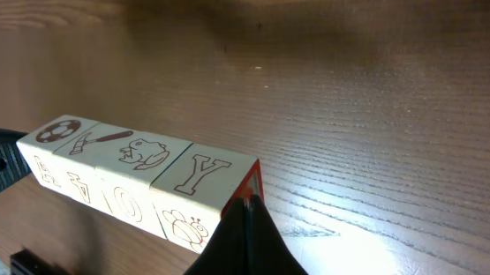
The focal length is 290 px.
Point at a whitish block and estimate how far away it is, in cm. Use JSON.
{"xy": [213, 174], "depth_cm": 10.3}
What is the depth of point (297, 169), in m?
0.232
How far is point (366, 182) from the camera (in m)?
0.206
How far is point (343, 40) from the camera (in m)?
0.206
